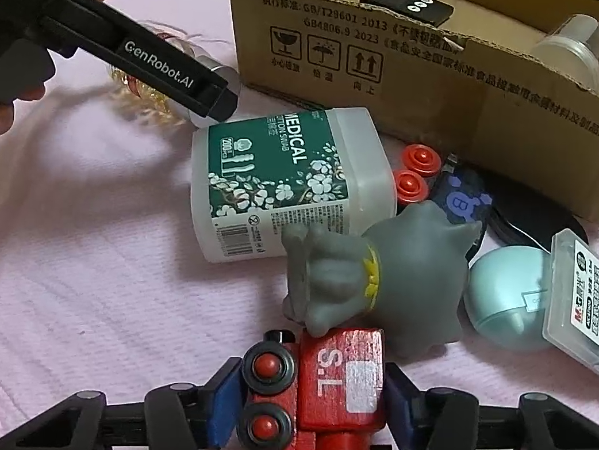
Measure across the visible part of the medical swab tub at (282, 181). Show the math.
Actual size ≈ 8.2 cm
Edges: (190, 198), (390, 167)
Size in pixels = sqrt((390 - 190)^2 + (198 - 167)^2) = 202 px
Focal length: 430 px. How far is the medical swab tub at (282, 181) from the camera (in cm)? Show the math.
Distance from the camera = focal length * actual size / size in pixels = 430 * 8.2 / 202 = 17.5 cm
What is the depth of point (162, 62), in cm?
13.7
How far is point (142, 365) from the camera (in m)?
0.168
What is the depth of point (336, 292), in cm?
12.9
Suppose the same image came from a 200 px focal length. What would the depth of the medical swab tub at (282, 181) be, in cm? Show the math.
Distance from the camera = focal length * actual size / size in pixels = 200 * 8.2 / 202 = 8.1 cm
